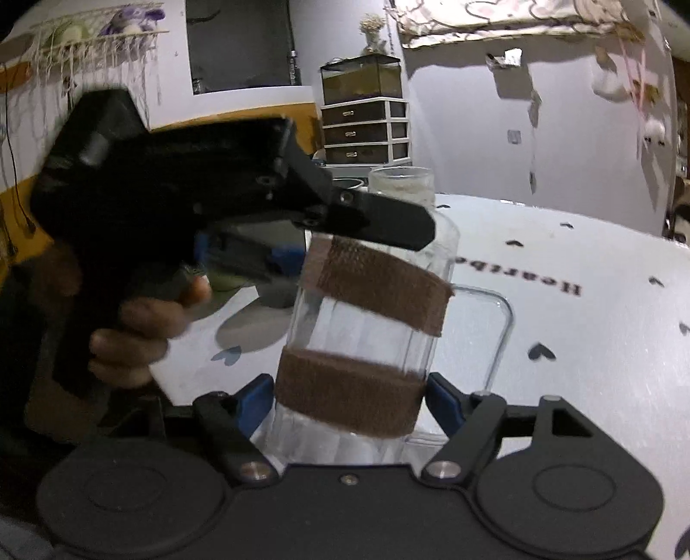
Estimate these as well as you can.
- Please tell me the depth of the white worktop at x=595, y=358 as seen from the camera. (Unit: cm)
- 21.9 centimetres
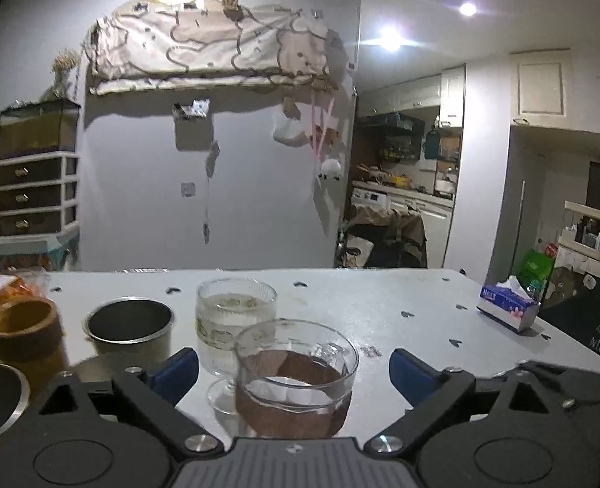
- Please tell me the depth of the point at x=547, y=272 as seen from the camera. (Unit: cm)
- 149.9 centimetres
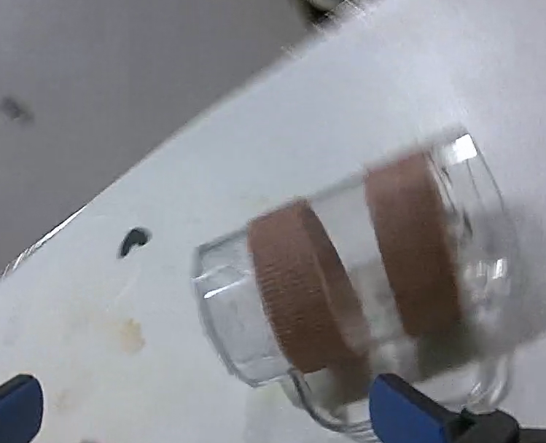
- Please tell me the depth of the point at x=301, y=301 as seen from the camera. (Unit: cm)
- 19.7 centimetres
